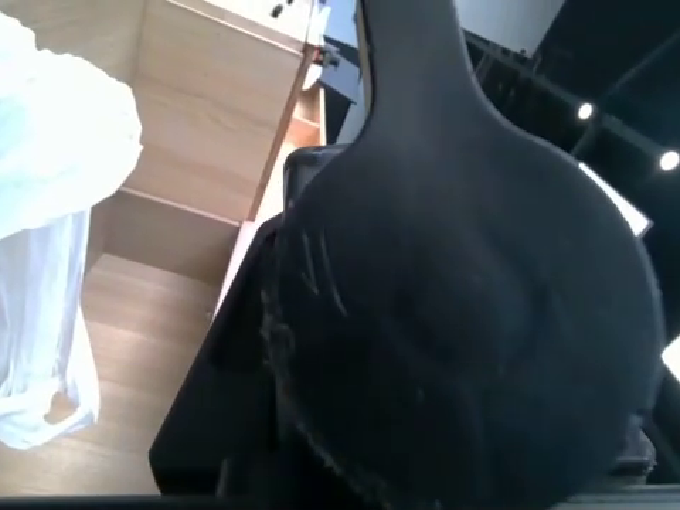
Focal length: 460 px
| the spot at column 31, row 133 vs the spot at column 169, row 99 nearer camera | The spot at column 31, row 133 |
| the spot at column 71, row 119 depth (from camera) | 31 cm |
| shallower of the spot at column 67, row 163 and the spot at column 251, row 119 | The spot at column 67, row 163 |
